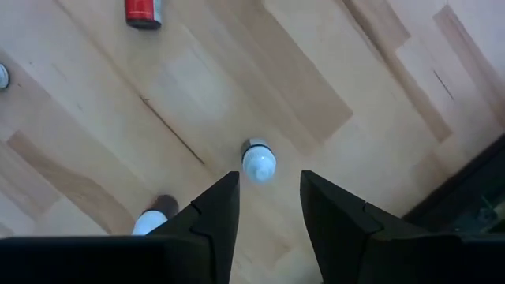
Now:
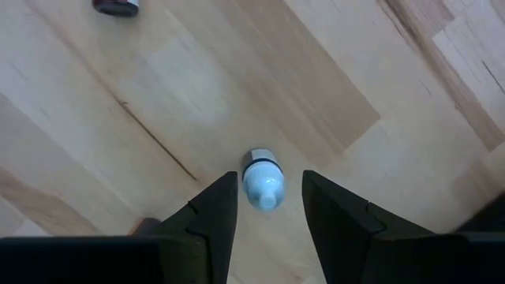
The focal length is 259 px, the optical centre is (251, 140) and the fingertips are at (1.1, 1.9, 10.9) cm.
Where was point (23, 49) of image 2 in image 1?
[65, 55]
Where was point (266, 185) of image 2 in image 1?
[261, 162]
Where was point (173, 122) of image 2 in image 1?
[185, 116]
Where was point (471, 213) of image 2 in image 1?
[426, 194]
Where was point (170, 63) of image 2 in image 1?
[185, 68]
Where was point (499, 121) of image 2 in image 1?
[448, 120]
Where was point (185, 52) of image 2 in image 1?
[197, 60]
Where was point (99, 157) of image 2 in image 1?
[124, 144]
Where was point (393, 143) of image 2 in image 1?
[363, 135]
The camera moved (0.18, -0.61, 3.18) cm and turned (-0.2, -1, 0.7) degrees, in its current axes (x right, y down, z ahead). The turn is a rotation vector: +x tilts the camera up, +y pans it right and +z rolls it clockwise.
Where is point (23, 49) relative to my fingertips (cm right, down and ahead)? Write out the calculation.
Same point in image 1: (65, 55)
Lens distortion: small
Corrected for the turn = (65, 55) rotated by (0.2, 1, -0.7) degrees = (71, 57)
Parallax in x = 71 - 23 = 48 px
Pixels from centre = 71 - 251 = -180 px
Depth = (focal length * move right - pixels from centre * move ahead) / parallax = (259 * 0.18 - (-180) * 3.18) / 48 = (46.62 - (-572.4)) / 48 = 619.02 / 48 = 12.9 cm
Right of the camera ≈ -11.5 cm
Down from the camera ≈ -4.6 cm
From the fingertips = (right, down, depth) - fingertips = (-11.5, -4.6, 12.9) - (1.1, 1.9, 10.9) = (-12.6, -6.5, 2.0) cm
If I closed now, would that point be between the fingertips? no
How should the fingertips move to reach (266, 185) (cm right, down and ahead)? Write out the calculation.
Same point in image 1: (261, 162)
Lens distortion: small
Corrected for the turn = (261, 162) rotated by (0.2, 1, -0.7) degrees = (266, 161)
Parallax in y = 161 - 185 = -24 px
Pixels from centre = 161 - 140 = 21 px
Depth = (focal length * move down - pixels from centre * move ahead) / parallax = (259 * (-0.61) - 21 * 3.18) / (-24) = (-157.99 - 66.78) / (-24) = -224.77 / (-24) = 9.4 cm
Right of the camera = (x - centre x) * depth / focal length = (266 - 251) * 9.4 / 259 = 0.5 cm
Down from the camera = (y - centre y) * depth / focal length = (185 - 140) * 9.4 / 259 = 1.6 cm
From the fingertips = (right, down, depth) - fingertips = (0.5, 1.6, 9.4) - (1.1, 1.9, 10.9) = (-0.6, -0.3, -1.5) cm
If I closed now, would that point be between the fingertips? yes
